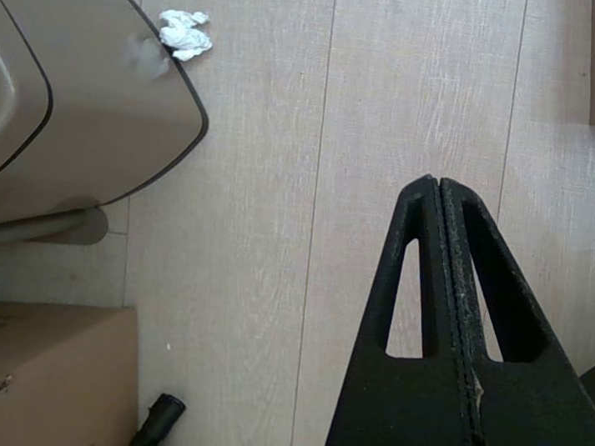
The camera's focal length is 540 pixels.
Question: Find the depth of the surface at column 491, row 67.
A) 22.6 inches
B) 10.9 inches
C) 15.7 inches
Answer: A

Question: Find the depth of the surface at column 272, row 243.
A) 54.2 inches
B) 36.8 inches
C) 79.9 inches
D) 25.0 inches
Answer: D

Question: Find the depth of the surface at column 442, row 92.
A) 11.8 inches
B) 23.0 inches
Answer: B

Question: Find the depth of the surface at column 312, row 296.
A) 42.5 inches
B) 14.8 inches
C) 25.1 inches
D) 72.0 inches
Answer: C

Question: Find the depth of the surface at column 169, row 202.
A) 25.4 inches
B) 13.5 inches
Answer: A

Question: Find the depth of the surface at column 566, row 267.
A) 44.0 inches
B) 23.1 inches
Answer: B

